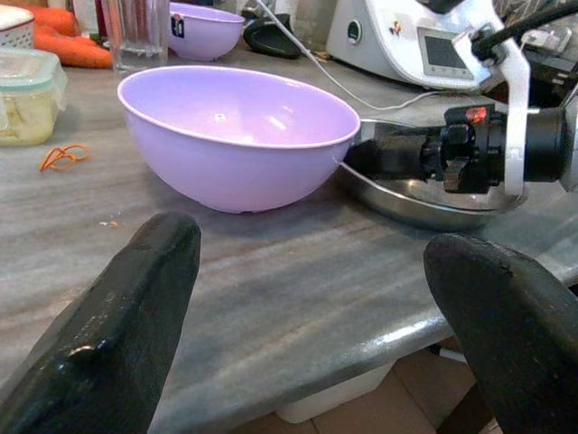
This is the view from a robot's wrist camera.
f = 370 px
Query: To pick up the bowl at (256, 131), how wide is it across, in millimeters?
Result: 122 mm
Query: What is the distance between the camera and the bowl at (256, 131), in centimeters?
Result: 28.8 cm
